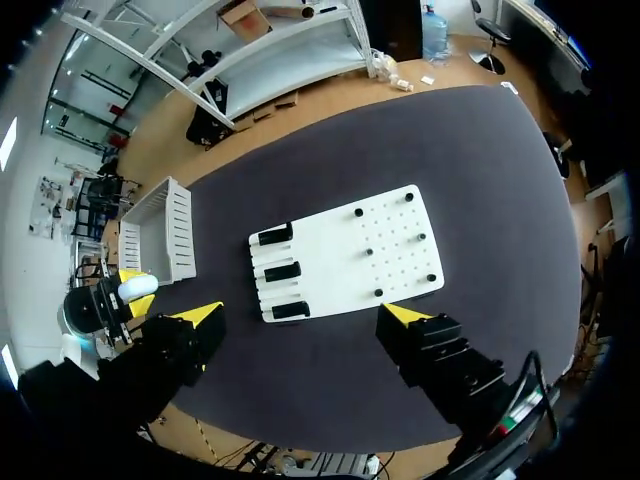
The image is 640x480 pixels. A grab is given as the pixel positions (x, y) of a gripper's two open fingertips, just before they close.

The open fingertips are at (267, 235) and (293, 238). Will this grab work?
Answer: No

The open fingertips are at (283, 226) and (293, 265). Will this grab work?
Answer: No

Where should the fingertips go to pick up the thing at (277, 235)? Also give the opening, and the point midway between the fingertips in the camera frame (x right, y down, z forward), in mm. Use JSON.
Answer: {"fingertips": [[279, 224], [283, 249]], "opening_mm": 42, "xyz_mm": [-43, 6, 344]}

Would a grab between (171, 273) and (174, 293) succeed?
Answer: Yes

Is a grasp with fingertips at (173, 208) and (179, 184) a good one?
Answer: No

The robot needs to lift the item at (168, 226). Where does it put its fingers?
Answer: [[168, 273], [171, 294]]

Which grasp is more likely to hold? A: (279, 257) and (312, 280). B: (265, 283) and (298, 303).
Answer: A

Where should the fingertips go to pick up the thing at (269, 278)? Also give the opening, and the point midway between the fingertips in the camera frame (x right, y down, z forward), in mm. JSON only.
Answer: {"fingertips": [[285, 259], [290, 285]], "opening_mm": 42, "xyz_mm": [-32, 62, 332]}

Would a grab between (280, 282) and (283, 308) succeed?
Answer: No

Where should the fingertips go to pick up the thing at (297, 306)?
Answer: [[293, 295], [297, 321]]

